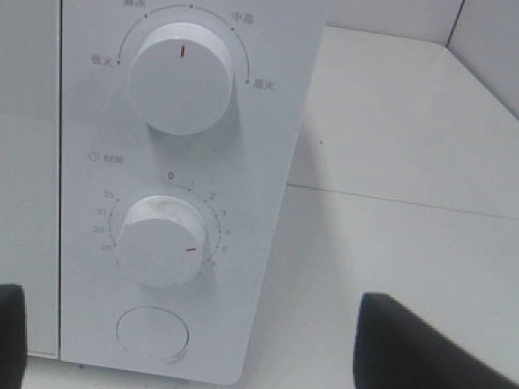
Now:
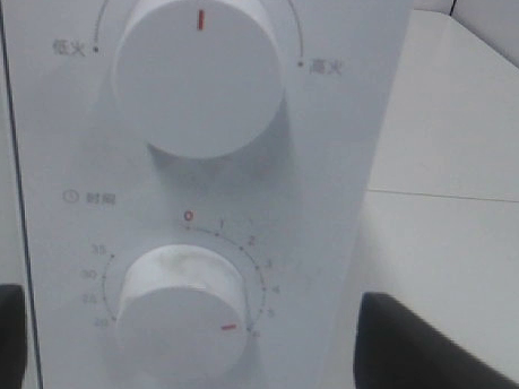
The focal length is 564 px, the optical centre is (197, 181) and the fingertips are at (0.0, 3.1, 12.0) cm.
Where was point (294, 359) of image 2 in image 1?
[240, 284]
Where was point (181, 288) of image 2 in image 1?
[161, 219]
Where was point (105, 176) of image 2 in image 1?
[117, 145]
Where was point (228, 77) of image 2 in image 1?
[198, 86]
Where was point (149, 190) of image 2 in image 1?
[146, 156]
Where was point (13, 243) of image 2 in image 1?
[51, 188]
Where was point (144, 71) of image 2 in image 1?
[146, 79]
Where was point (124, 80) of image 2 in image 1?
[134, 84]
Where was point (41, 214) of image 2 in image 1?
[72, 168]
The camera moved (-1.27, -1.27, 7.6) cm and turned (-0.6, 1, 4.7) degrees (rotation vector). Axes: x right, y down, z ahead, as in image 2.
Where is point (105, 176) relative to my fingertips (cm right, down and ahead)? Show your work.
Match in image 1: (117, 145)
Lens distortion: small
With the camera's turn undone = (117, 145) rotated by (0.6, -1, -4.7) degrees = (104, 146)
Shift in y = 146 − 176 = -30 px
Pixels from centre = 146 − 181 = -35 px
Depth = (focal length × move down − pixels from centre × move ahead) / shift = (564 × (-1.27) − (-35) × 7.6) / (-30) = (-716.28 − (-266)) / (-30) = -450.28 / (-30) = 15.0 cm
Right of the camera = (x − centre x) × depth / focal length = (105 − 197) × 15.0 / 564 = -2.4 cm
Down from the camera = (y − centre y) × depth / focal length = (176 − 181) × 15.0 / 564 = -0.1 cm
From the fingertips = (right, down, depth) − fingertips = (-2.4, -0.1, 15.0) − (0.0, 3.1, 12.0) = (-2.4, -3.2, 3.0) cm
Between the fingers? no
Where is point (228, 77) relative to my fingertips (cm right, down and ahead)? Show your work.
Match in image 1: (198, 86)
Lens distortion: small
With the camera's turn undone = (198, 86) rotated by (0.6, -1, -4.7) degrees = (180, 81)
Shift in x = 180 − 228 = -48 px
Pixels from centre = 180 − 197 = -17 px
Depth = (focal length × move right − pixels from centre × move ahead) / shift = (564 × (-1.27) − (-17) × 7.6) / (-48) = (-716.28 − (-129.2)) / (-48) = -587.08 / (-48) = 12.2 cm
Right of the camera = (x − centre x) × depth / focal length = (228 − 197) × 12.2 / 564 = 0.7 cm
Down from the camera = (y − centre y) × depth / focal length = (77 − 181) × 12.2 / 564 = -2.2 cm
From the fingertips = (right, down, depth) − fingertips = (0.7, -2.2, 12.2) − (0.0, 3.1, 12.0) = (0.7, -5.3, 0.2) cm
Between the fingers? no
